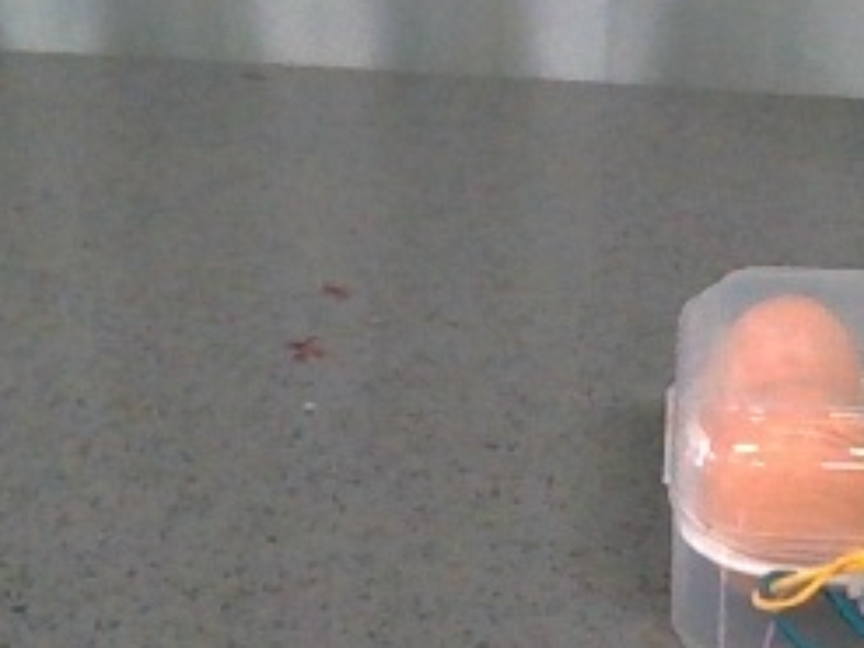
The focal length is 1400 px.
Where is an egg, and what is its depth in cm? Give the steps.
Location: (788, 345)
Edge pixels: (717, 344), (857, 352)
Apparent size = sqrt((857 - 717)**2 + (352 - 344)**2) = 140 px
True size ~ 3.6 cm
Distance = focal length * true size / apparent size = 1400 * 3.6 / 140 = 36.0 cm
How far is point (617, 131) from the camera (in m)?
0.69
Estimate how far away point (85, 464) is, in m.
0.39
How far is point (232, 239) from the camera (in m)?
0.54
